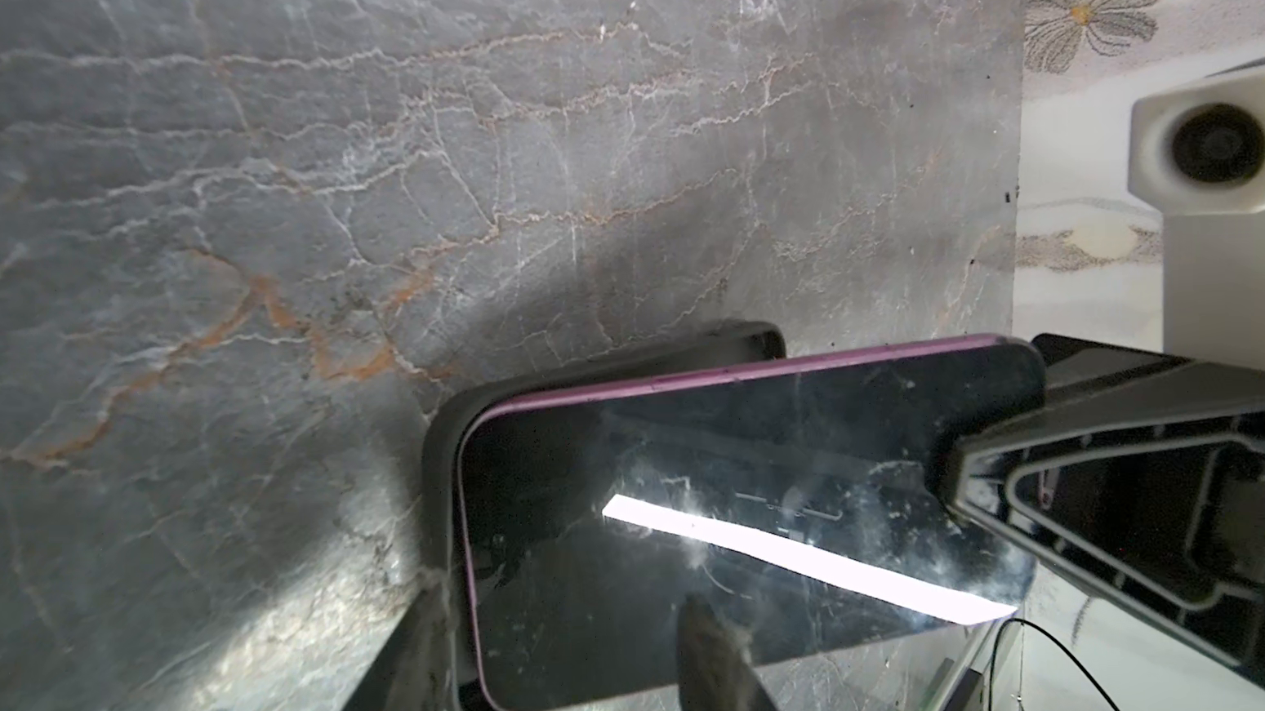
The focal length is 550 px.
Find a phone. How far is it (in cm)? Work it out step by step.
Pixel: (733, 484)
Edge pixels: (738, 366), (779, 660)
Size in pixels = √((779 - 738)² + (660 - 366)²) = 297 px
Real size ≈ 7.0 cm
Depth = focal length · real size / size in pixels = 550 · 7.0 / 297 = 13.0 cm
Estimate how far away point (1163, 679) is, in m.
0.525
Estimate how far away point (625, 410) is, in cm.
12.1
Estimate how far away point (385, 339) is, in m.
0.116
